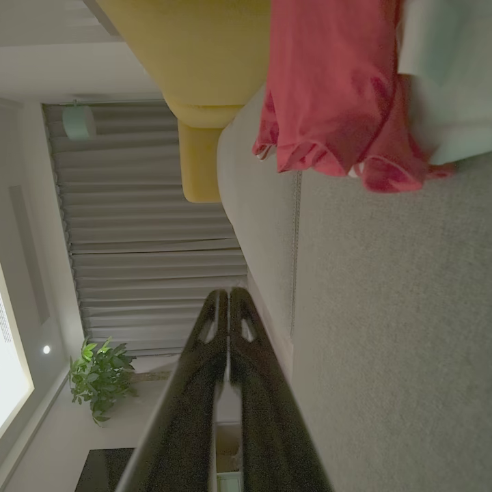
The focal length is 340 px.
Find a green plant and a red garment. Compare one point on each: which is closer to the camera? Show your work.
Green plant: at (102, 371), depth ≈ 330.4 cm
Red garment: at (335, 125), depth ≈ 14.1 cm
Comparison: 14.1 < 330.4
Closer: red garment
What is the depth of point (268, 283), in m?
0.723
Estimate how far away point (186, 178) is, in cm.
281.4
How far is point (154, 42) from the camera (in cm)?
60.2
